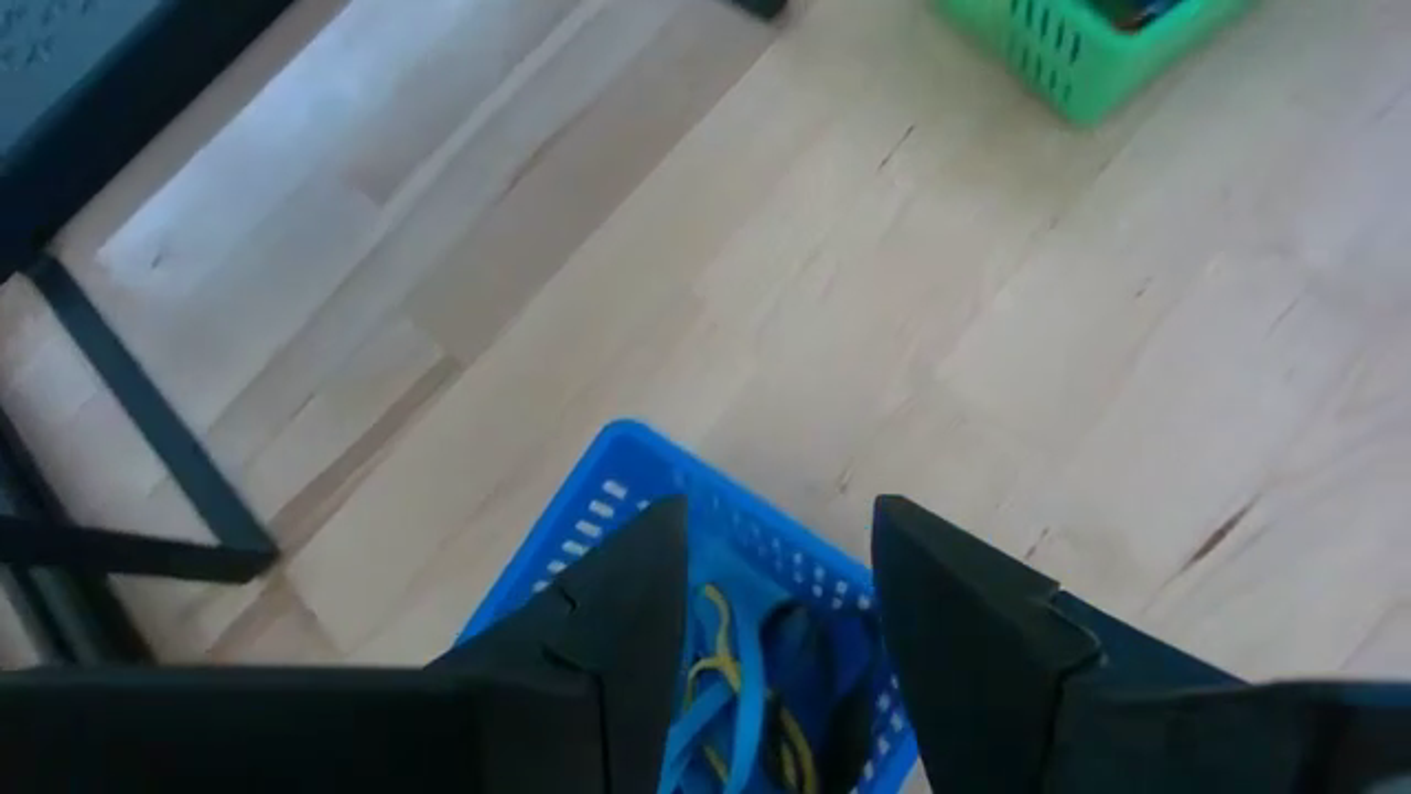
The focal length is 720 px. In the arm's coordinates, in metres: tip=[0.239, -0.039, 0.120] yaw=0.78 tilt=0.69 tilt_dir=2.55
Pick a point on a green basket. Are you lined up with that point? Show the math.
Green basket: at (1085, 62)
Where the gripper would land if lowered straight down: (806, 584)
Offset right in the image ≈ 0.097 m
Offset up in the image ≈ 0.160 m
Image right, in the arm's axes = (cos(yaw), sin(yaw)) = (cos(0.78), sin(0.78)) = (0.711, 0.703)
Image up, in the arm's axes = (-sin(yaw), cos(yaw)) = (-0.703, 0.711)
Move = offset right × image right + offset up × image up = 0.097 × (0.711, 0.703) + 0.160 × (-0.703, 0.711) = (-0.044, 0.182) m
Target = tip + move = (0.239, -0.039) + (-0.044, 0.182) = (0.195, 0.143) m
Distance to move = √((-0.044)² + 0.182²) = 0.187 m
Lined up (within 0.02 m)? 0.187 ≥ 0.02, so no
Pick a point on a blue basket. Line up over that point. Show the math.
Blue basket: at (633, 470)
Where the gripper would land if lowered straight down: (806, 584)
Offset right in the image ≈ -0.050 m
Offset up in the image ≈ 0.034 m
Image right, in the arm's axes = (cos(yaw), sin(yaw)) = (cos(0.78), sin(0.78)) = (0.711, 0.703)
Image up, in the arm's axes = (-sin(yaw), cos(yaw)) = (-0.703, 0.711)
Move = offset right × image right + offset up × image up = -0.050 × (0.711, 0.703) + 0.034 × (-0.703, 0.711) = (-0.059, -0.011) m
Target = tip + move = (0.239, -0.039) + (-0.059, -0.011) = (0.180, -0.050) m
Distance to move = √((-0.059)² + (-0.011)²) = 0.060 m
Lined up to begin with (within 0.02 m)? 0.060 ≥ 0.02, so no
